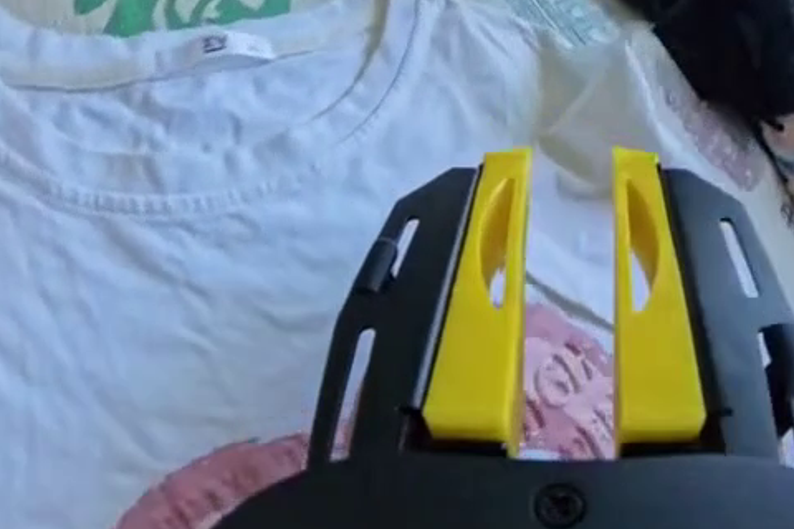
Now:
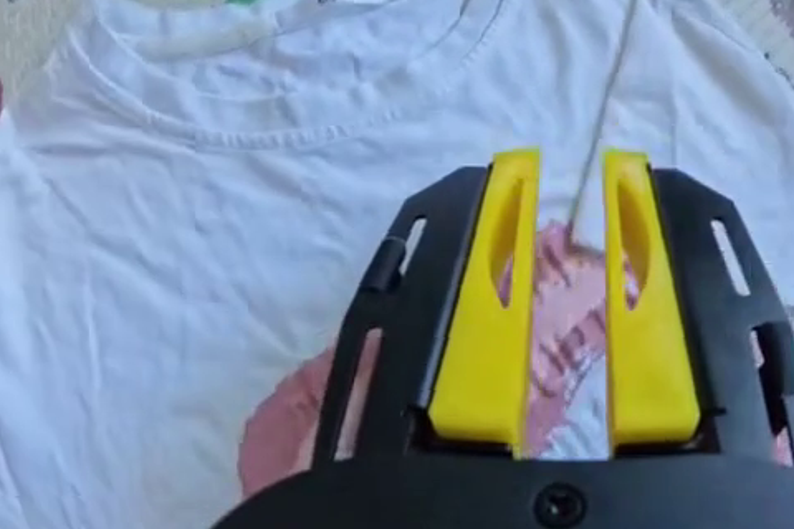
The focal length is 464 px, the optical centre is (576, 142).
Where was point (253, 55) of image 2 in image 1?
[124, 99]
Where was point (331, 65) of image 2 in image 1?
[208, 123]
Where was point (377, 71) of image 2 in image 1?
[257, 136]
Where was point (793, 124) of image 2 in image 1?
hidden
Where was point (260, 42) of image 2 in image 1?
[134, 85]
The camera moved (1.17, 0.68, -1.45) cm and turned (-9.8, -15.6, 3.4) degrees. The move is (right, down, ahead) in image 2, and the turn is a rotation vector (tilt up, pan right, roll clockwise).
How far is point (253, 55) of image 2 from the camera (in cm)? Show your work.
Same point in image 1: (124, 99)
Lens distortion: too large to triangulate
Estimated depth ~ 18.6 cm
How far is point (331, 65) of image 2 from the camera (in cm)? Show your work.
Same point in image 1: (208, 123)
Lens distortion: too large to triangulate
Estimated depth ~ 20.0 cm
